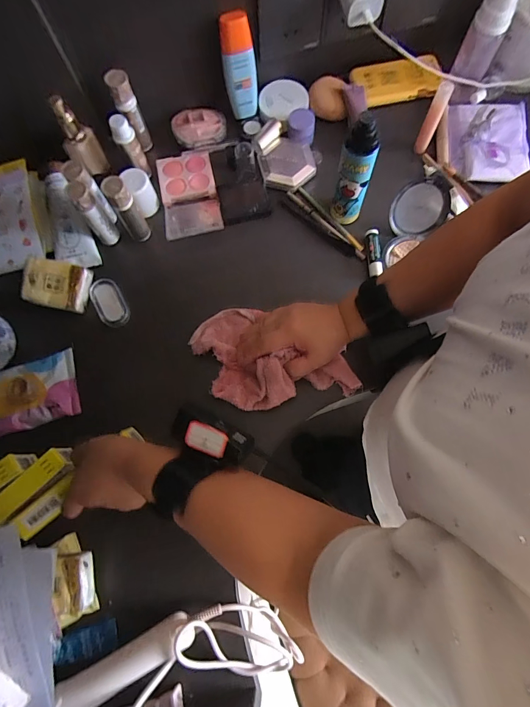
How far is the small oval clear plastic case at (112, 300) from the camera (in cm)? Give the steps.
Edge pixels: (97, 279), (121, 326)
Actual size ≈ 7.0 cm
Size in pixels = sqrt((121 - 97)^2 + (326 - 279)^2) = 53 px
Focal length ≈ 350 px
Distance from the camera = focal length * actual size / size in pixels = 350 * 7.0 / 53 = 46.2 cm
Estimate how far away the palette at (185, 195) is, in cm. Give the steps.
Edge pixels: (183, 152), (199, 235)
Actual size ≈ 11.5 cm
Size in pixels = sqrt((199 - 183)^2 + (235 - 152)^2) = 85 px
Distance from the camera = focal length * actual size / size in pixels = 350 * 11.5 / 85 = 47.4 cm
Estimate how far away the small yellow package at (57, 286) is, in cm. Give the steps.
Edge pixels: (22, 276), (89, 290)
Actual size ≈ 8.9 cm
Size in pixels = sqrt((89 - 22)^2 + (290 - 276)^2) = 68 px
Distance from the camera = focal length * actual size / size in pixels = 350 * 8.9 / 68 = 45.8 cm
